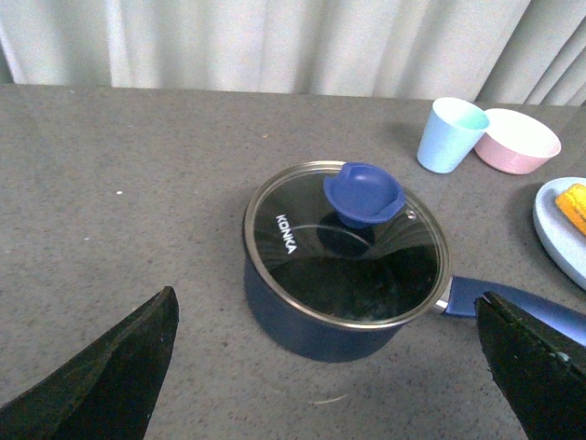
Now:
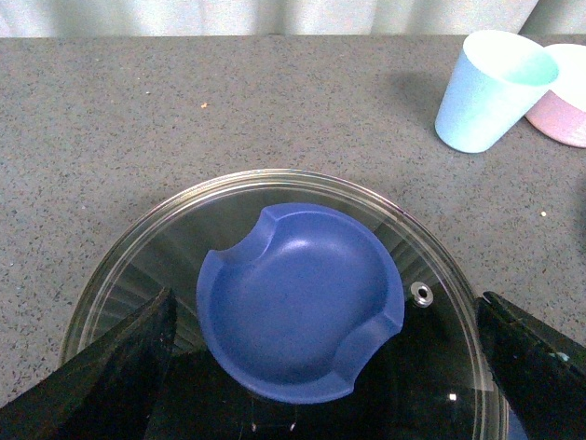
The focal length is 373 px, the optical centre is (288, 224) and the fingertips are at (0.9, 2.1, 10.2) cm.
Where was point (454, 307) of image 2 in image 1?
[428, 229]
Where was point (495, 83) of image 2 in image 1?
[451, 128]
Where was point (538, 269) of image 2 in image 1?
[482, 241]
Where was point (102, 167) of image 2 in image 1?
[204, 169]
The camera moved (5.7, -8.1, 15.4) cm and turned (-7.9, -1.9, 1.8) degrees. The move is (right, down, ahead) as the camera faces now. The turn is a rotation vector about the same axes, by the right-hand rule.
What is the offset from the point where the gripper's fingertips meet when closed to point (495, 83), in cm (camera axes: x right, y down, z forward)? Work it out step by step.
In image 1: (451, 128)
Lens distortion: small
Corrected for the turn = (451, 128) rotated by (7.9, 1.9, -1.8) degrees = (470, 63)
Disparity in x = 470 - 495 = -25 px
Pixels from centre = 470 - 288 = 182 px
Depth = (focal length · move right - pixels from centre · move ahead) / disparity = (373 · 5.7 - 182 · 15.4) / (-25) = (2126.1 - 2802.8) / (-25) = -676.7 / (-25) = 27.1 cm
Right of the camera = (x - centre x) · depth / focal length = (495 - 288) · 27.1 / 373 = 15.0 cm
Down from the camera = (y - centre y) · depth / focal length = (83 - 224) · 27.1 / 373 = -10.2 cm
From the fingertips = (right, down, depth) - fingertips = (15.0, -10.2, 27.1) - (0.9, 2.1, 10.2) = (14.1, -12.3, 16.9) cm
If I closed now, would that point be between the fingertips? no
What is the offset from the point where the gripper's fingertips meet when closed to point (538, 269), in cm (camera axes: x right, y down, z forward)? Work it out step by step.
In image 1: (482, 241)
Lens distortion: small
Corrected for the turn = (482, 241) rotated by (7.9, 1.9, -1.8) degrees = (499, 183)
Disparity in y = 183 - 269 = -86 px
Pixels from centre = 183 - 224 = -41 px
Depth = (focal length · move down - pixels from centre · move ahead) / disparity = (373 · (-8.1) - (-41) · 15.4) / (-86) = (-3021.3 - (-631.4)) / (-86) = -2389.9 / (-86) = 27.8 cm
Right of the camera ≈ 18.8 cm
Down from the camera ≈ 3.4 cm
From the fingertips = (right, down, depth) - fingertips = (18.8, 3.4, 27.8) - (0.9, 2.1, 10.2) = (17.9, 1.3, 17.6) cm
If I closed now, would that point be between the fingertips? no
